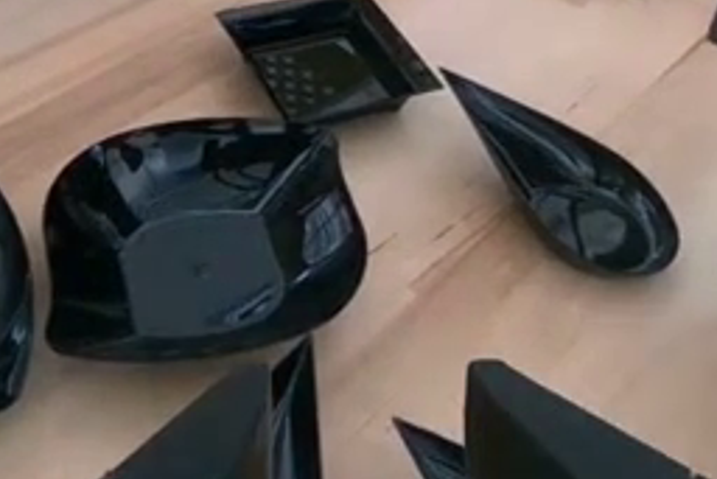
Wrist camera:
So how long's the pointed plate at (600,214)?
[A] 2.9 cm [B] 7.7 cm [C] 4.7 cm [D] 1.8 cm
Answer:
B
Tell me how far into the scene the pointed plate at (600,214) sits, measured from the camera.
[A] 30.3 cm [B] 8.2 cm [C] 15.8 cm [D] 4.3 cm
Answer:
A
